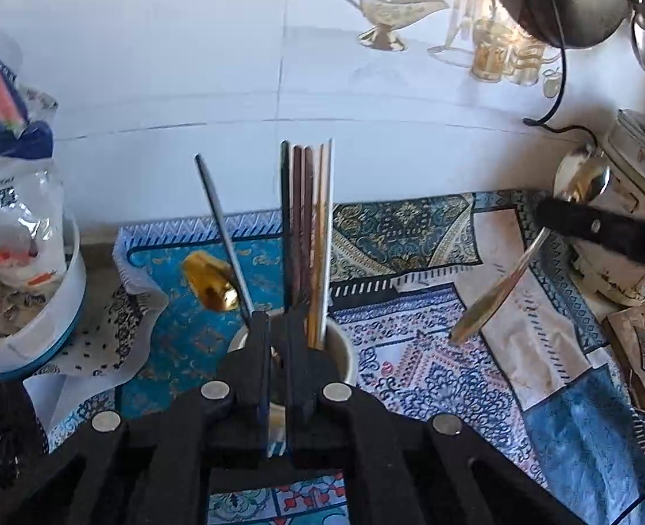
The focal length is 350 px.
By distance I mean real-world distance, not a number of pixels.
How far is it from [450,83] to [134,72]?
1.079 ft

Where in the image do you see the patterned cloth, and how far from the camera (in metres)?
[424,369], 0.356 metres

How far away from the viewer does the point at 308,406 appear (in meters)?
0.079

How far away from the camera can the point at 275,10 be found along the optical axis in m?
0.244

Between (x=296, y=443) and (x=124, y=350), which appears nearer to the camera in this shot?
(x=296, y=443)

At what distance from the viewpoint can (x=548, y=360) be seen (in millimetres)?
375

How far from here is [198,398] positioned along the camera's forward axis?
0.251 ft

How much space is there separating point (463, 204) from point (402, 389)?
0.279 metres

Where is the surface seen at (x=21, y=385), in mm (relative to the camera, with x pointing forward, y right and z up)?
(197, -240, -110)

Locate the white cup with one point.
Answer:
(340,352)

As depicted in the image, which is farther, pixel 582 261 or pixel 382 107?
pixel 582 261

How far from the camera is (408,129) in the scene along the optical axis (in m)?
0.377

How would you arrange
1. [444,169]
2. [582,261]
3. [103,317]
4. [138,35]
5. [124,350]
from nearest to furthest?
[138,35], [124,350], [103,317], [444,169], [582,261]

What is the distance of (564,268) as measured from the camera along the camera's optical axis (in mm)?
498

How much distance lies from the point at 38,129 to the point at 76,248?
131 millimetres

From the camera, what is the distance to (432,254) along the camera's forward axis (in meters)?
0.480

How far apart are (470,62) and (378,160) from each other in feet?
0.536

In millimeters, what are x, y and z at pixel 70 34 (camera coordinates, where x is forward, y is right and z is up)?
(194, -208, 191)

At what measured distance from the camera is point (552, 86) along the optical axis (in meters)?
0.378
